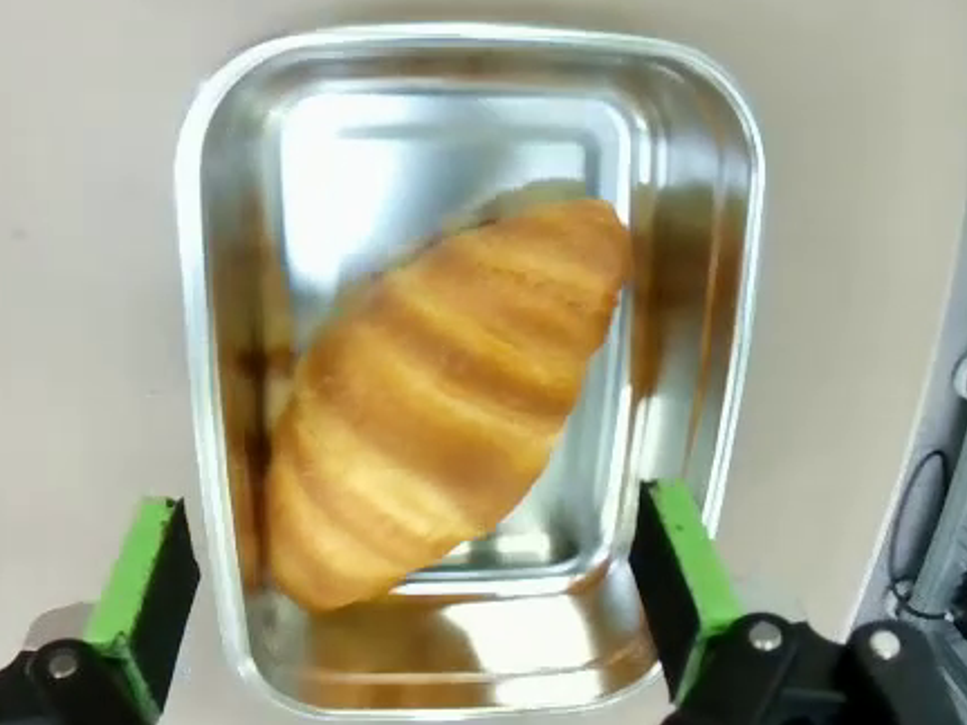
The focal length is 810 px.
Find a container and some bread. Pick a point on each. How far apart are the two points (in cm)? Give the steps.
Container: pixel (337, 147), depth ≈ 20.8 cm
Bread: pixel (438, 389), depth ≈ 19.3 cm
Gap in the image plane ≈ 6.6 cm
Depth gap = 20.8 - 19.3 = 1.5 cm
Straight-line distance = sqrt(gap in the image plane^2 + depth gap^2) = sqrt(6.6^2 + 1.5^2) = 6.8 cm
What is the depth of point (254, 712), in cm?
27.5
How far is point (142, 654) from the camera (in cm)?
10.5
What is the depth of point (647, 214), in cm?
21.2
